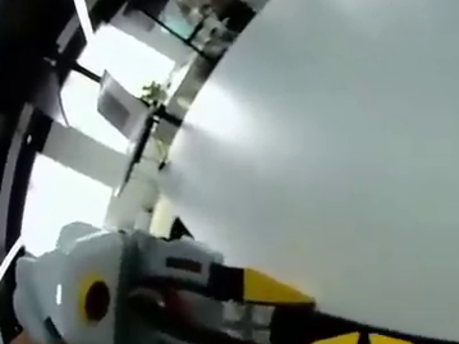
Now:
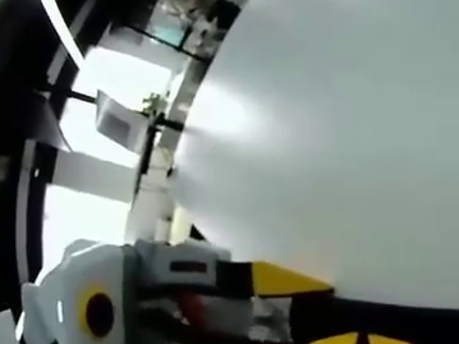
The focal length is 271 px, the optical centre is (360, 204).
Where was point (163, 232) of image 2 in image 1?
[143, 221]
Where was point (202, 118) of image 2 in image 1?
[201, 116]
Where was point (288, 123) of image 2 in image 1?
[287, 135]
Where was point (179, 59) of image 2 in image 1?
[185, 52]
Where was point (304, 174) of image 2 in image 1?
[297, 187]
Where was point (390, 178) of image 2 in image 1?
[379, 201]
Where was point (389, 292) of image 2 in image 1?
[366, 307]
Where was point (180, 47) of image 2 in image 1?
[189, 41]
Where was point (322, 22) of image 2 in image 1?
[333, 41]
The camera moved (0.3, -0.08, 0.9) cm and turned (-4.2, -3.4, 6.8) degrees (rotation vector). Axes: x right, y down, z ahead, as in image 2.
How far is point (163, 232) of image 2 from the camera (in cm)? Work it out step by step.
In image 1: (143, 221)
Lens distortion: too large to triangulate
Depth ~ 290.4 cm
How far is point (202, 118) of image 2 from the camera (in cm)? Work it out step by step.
In image 1: (201, 116)
Lens distortion: too large to triangulate
Depth ~ 52.8 cm
